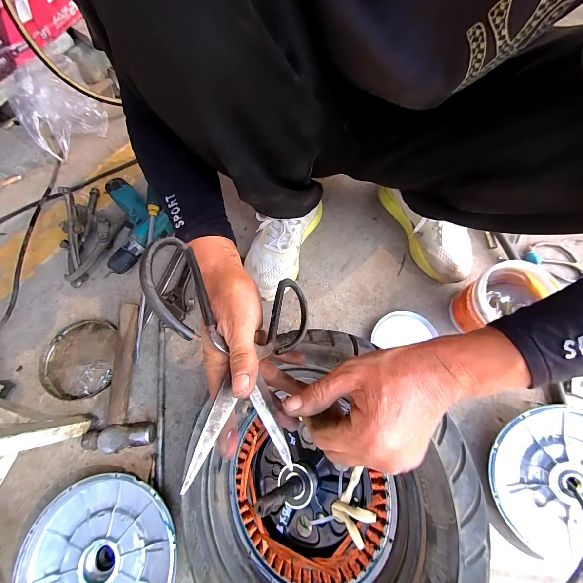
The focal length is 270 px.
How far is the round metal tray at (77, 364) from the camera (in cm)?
51.5
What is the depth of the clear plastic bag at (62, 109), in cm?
67.2
